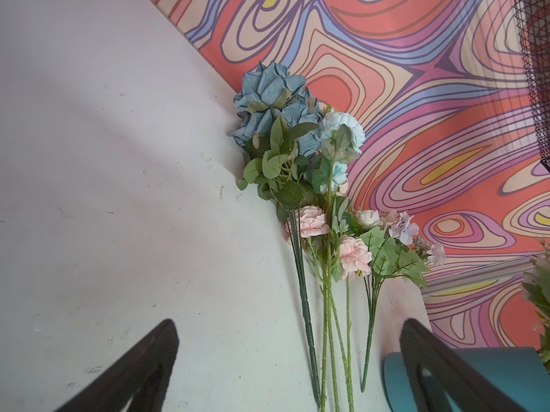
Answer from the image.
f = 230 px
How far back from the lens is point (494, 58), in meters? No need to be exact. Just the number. 0.37
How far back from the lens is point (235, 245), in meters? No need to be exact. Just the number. 0.28
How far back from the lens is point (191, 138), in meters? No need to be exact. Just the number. 0.30
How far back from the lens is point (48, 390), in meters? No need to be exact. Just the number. 0.14
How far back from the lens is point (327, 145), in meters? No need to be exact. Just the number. 0.35
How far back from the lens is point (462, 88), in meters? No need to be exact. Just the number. 0.40
